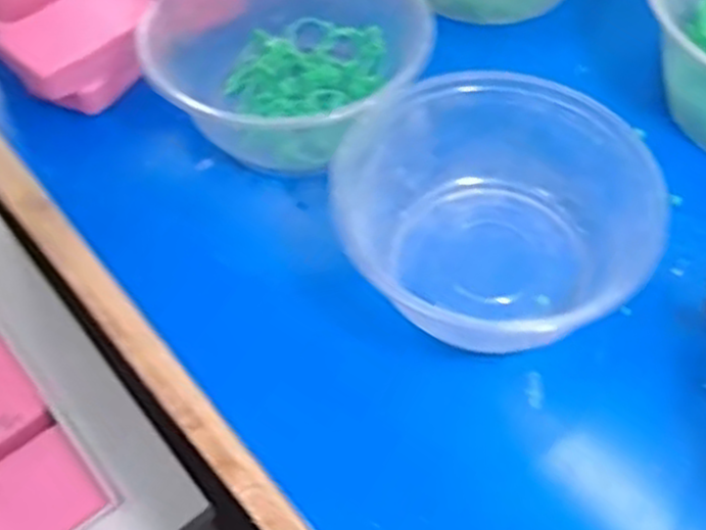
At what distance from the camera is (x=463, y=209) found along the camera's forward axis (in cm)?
38.3

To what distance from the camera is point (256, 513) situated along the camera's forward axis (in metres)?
0.32

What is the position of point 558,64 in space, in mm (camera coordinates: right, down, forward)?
(121, -118, 452)

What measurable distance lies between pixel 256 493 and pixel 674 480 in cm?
16.2

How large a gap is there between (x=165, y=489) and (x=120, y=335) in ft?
0.48

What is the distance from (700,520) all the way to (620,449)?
39 millimetres

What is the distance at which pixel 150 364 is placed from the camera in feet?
1.17

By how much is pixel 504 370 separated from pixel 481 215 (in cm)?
7.9

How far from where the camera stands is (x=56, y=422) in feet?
1.75

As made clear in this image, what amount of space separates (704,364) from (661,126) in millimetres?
149

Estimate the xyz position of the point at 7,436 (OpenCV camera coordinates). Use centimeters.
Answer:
(-20.0, 9.9, 53.2)

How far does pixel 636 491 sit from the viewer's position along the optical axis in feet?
1.01

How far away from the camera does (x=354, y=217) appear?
330 millimetres

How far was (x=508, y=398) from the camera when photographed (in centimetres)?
33.3

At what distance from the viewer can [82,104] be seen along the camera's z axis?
0.44 metres

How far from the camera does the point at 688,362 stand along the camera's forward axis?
337 millimetres

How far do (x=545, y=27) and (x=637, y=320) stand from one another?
0.21 metres

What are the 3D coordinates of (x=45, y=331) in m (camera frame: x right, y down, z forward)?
(-0.185, 0.038, 0.541)
